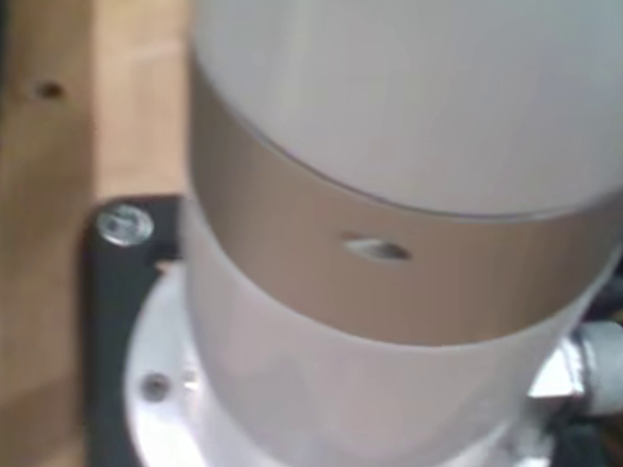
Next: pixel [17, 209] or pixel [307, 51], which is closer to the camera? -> pixel [307, 51]
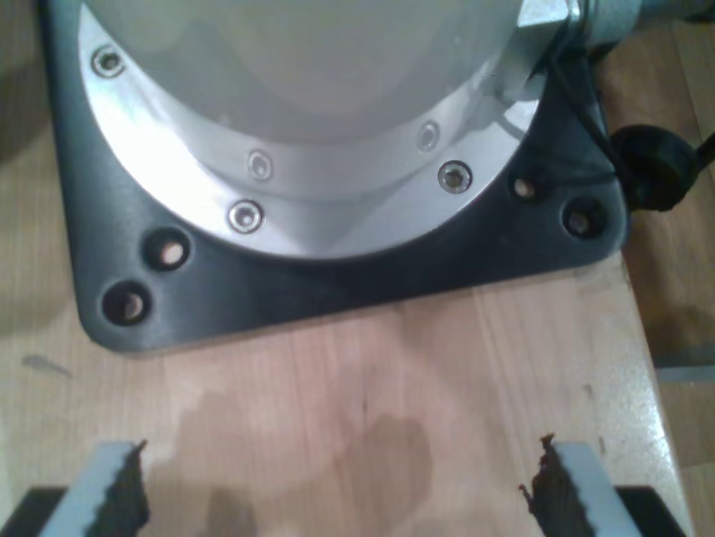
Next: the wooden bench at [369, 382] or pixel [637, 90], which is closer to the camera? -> the wooden bench at [369, 382]
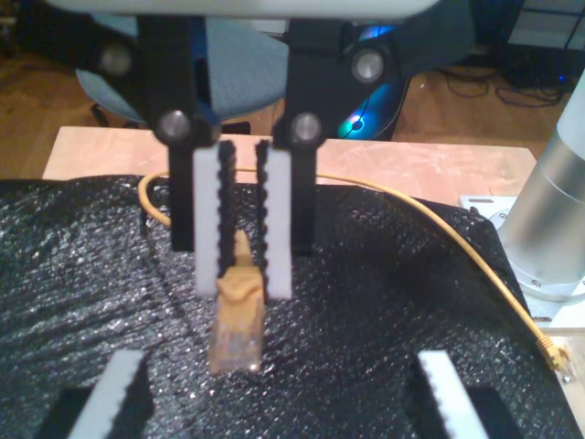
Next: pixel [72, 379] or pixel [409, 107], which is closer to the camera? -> pixel [72, 379]
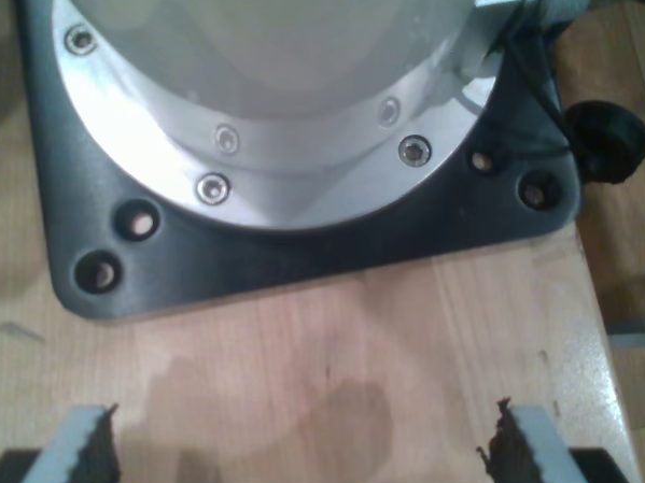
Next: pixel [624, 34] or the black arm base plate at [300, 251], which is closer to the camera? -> the black arm base plate at [300, 251]
